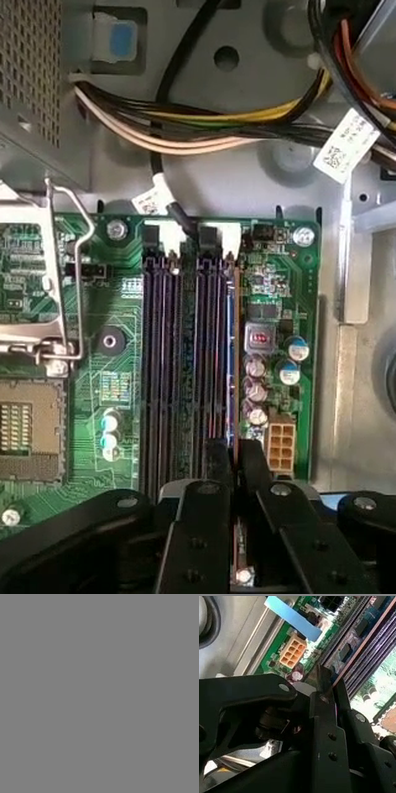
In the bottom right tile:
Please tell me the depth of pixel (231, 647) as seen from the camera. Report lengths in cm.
Measured from the camera, pixel (231, 647) is 19.4 cm away.

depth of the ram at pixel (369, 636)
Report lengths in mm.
The depth of the ram at pixel (369, 636) is 158 mm.

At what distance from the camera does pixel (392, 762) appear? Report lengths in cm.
Relative to the camera, pixel (392, 762) sits at a depth of 9.4 cm.

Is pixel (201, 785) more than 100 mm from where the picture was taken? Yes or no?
no

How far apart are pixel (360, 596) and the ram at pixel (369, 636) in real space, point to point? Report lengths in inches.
The 3D distance between pixel (360, 596) and the ram at pixel (369, 636) comes to 1.0 in.

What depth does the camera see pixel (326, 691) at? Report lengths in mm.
Looking through the camera, pixel (326, 691) is about 136 mm away.

